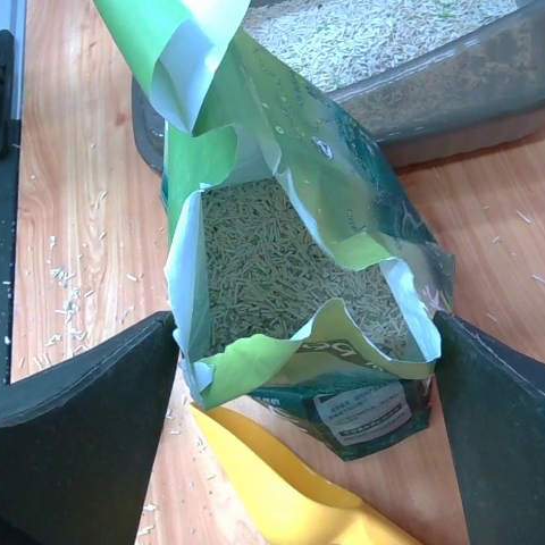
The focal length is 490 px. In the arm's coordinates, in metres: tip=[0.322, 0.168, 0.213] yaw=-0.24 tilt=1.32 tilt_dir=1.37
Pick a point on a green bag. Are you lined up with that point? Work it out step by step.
Green bag: at (309, 271)
Where the gripper would land if lowered vertically: (343, 421)
Offset right in the picture: about 0.008 m (measured parallel to the ground, though from here the point appears left of the landing spot)
Offset up in the picture: about 0.017 m
Picture right, in the arm's axes = (cos(yaw), sin(yaw)) = (cos(-0.24), sin(-0.24)) = (0.971, -0.238)
Picture up, in the arm's axes = (-sin(yaw), cos(yaw)) = (0.238, 0.971)
Move = offset right * picture right + offset up * picture up = 0.008 * (0.971, -0.238) + 0.017 * (0.238, 0.971) = (0.012, 0.015) m
New position = tip + move = (0.322, 0.168) + (0.012, 0.015) = (0.334, 0.183) m
Length of the move = sqrt(0.012^2 + 0.015^2) = 0.019 m
Lined up (within 0.02 m)? 0.019 < 0.02, so yes
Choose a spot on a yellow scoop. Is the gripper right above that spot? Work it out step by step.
Yellow scoop: at (305, 511)
Where the gripper would land if lowered vertically: (343, 421)
Offset right in the picture: about -0.018 m
Offset up in the picture: about -0.054 m
Picture right, in the arm's axes = (cos(yaw), sin(yaw)) = (cos(-0.24), sin(-0.24)) = (0.971, -0.238)
Picture up, in the arm's axes = (-sin(yaw), cos(yaw)) = (0.238, 0.971)
Move = offset right * picture right + offset up * picture up = -0.018 * (0.971, -0.238) + (-0.054) * (0.238, 0.971) = (-0.030, -0.048) m
New position = tip + move = (0.322, 0.168) + (-0.030, -0.048) = (0.292, 0.120) m
Length of the move = sqrt((-0.030)^2 + (-0.048)^2) = 0.057 m
Lined up (within 0.02 m)? 0.057 >= 0.02, so no
